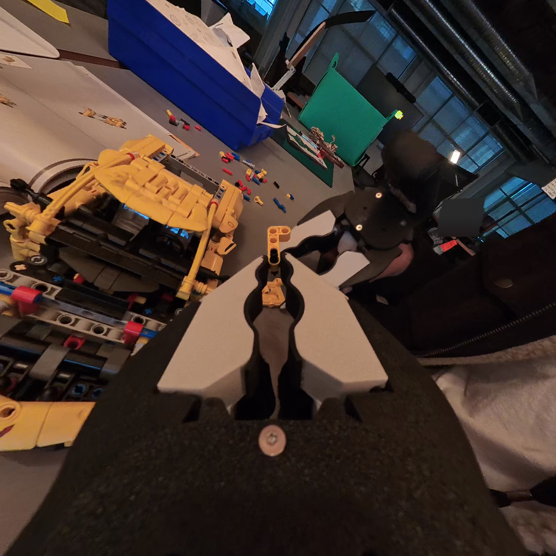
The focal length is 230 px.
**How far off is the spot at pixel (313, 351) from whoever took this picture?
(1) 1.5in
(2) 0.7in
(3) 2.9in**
3

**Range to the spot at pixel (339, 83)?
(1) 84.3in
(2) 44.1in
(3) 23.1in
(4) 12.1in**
2

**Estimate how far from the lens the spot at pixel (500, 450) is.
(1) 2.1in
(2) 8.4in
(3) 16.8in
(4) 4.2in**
2

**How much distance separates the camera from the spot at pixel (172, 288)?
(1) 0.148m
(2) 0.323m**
1

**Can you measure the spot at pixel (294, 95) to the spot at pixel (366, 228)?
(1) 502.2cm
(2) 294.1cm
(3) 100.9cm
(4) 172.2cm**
2

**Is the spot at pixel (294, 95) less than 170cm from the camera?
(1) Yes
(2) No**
2

